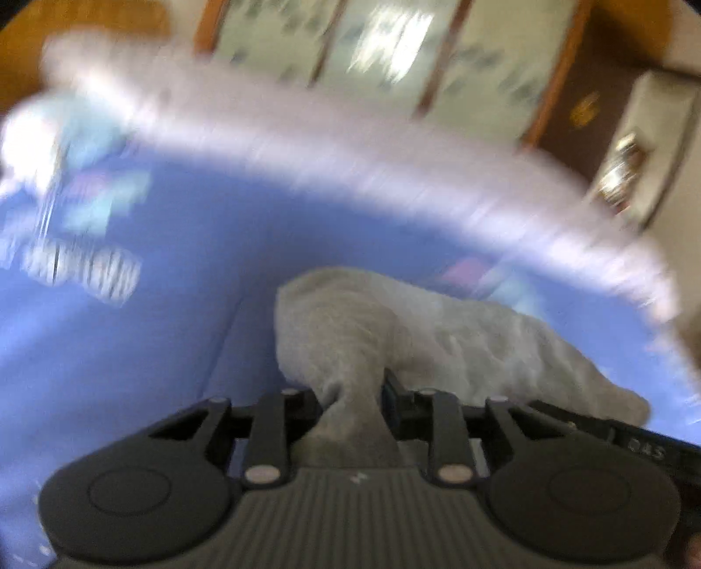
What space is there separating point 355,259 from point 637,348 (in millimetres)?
566

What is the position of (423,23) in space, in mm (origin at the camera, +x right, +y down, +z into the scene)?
(331, -1432, 1218)

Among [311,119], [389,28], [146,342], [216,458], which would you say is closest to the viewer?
[216,458]

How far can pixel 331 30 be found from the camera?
123.7 centimetres

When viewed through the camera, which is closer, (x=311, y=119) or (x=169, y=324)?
(x=169, y=324)

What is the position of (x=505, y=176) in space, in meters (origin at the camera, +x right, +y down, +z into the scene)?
(0.356, -0.302, 0.701)

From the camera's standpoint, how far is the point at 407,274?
371 mm

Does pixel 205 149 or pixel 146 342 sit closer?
pixel 146 342

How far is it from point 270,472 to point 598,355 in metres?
0.488

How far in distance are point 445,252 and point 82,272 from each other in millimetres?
440

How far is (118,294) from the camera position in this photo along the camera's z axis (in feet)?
0.701

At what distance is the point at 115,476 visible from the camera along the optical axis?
0.049 m

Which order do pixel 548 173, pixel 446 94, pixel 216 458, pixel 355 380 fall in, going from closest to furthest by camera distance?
pixel 216 458 < pixel 355 380 < pixel 548 173 < pixel 446 94

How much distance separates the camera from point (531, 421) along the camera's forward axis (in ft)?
0.271

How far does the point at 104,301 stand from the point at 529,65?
6.988 ft

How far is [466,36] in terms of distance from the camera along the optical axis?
1250 mm

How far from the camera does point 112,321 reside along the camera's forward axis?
194mm

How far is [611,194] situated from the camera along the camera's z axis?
2.111 m

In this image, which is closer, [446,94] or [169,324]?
[169,324]

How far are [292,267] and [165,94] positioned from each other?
0.523 metres

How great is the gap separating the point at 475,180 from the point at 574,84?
6.513 feet

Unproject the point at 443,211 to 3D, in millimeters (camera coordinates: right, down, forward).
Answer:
(130, -138, 485)

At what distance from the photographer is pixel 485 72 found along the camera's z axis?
1387 millimetres
